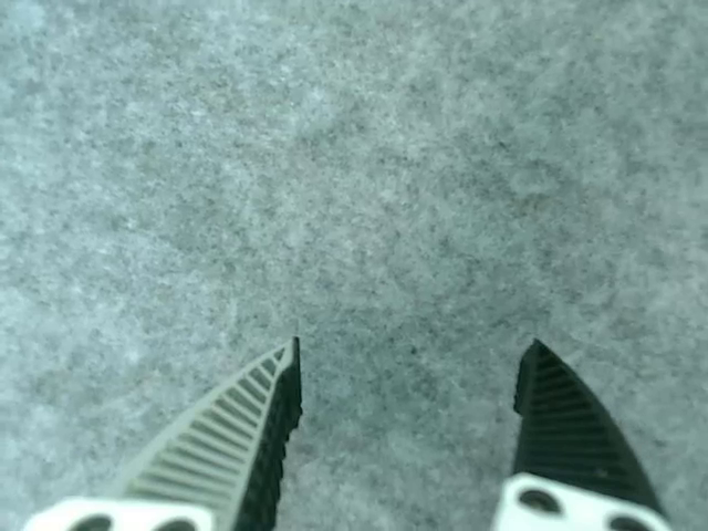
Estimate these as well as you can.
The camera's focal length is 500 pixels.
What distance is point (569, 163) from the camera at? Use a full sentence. From where the picture was taken, point (569, 163) is about 0.141 m away.
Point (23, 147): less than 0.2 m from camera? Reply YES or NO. YES
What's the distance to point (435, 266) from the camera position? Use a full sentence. Relative to the camera, point (435, 266) sits at a depth of 0.138 m.
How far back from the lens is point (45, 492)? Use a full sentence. The distance between the lens and point (45, 492) is 0.129 m.
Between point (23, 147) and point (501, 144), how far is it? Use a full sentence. As the crow flies, point (501, 144) to point (23, 147) is 0.123 m.
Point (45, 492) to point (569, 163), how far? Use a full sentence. The segment joining point (45, 492) and point (569, 163) has a length of 0.166 m.
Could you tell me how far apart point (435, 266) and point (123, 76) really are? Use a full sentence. distance from point (435, 266) to point (123, 76) is roughly 0.094 m
